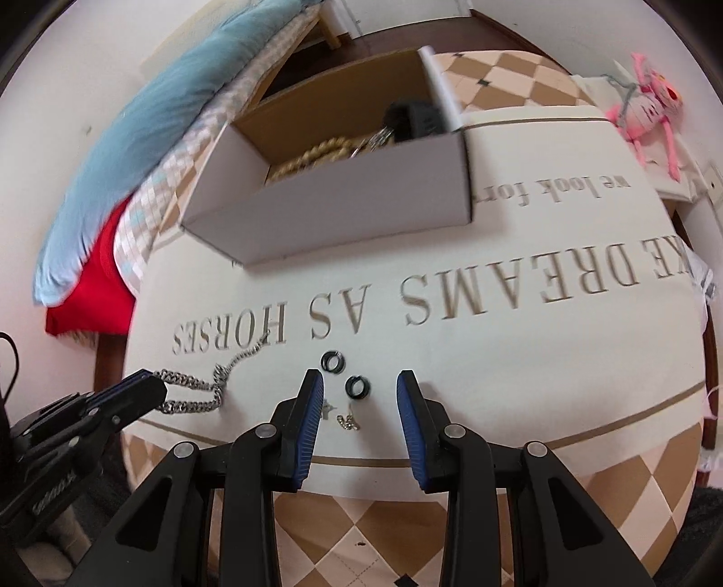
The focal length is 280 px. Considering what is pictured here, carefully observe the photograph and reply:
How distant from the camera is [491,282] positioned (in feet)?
0.460

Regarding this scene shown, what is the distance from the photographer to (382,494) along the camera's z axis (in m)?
0.126

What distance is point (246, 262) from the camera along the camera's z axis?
0.208m

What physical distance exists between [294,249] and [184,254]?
0.174 metres

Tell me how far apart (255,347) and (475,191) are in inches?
7.24

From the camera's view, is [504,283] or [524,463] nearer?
[524,463]

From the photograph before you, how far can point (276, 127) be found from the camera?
0.202m

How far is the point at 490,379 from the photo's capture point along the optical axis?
126mm

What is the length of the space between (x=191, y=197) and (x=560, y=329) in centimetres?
24.5

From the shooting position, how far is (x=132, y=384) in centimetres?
11.3

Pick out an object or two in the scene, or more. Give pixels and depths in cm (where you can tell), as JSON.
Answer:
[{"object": "pink plush toy", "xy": [646, 112]}, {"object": "white printed cloth", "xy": [497, 361], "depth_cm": 12.7}]

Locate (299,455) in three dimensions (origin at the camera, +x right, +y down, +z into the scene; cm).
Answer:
(-1.8, 4.5, 7.5)

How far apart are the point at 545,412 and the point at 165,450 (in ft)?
1.006

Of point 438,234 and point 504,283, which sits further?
point 438,234

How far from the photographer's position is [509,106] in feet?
0.559

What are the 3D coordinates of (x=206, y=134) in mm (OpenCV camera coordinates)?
(-320, -361, 435)

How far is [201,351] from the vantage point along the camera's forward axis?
0.209 metres

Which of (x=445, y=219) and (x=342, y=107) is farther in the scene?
(x=342, y=107)
